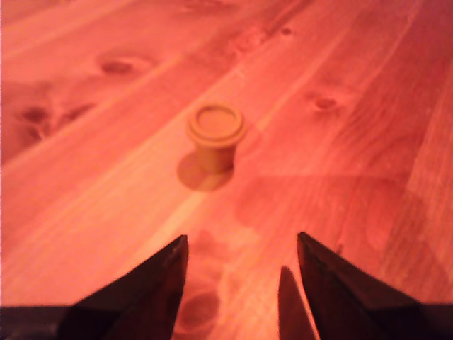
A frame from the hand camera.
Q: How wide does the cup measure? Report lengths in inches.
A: 1.0 in
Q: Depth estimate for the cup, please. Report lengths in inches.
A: 6.2 in
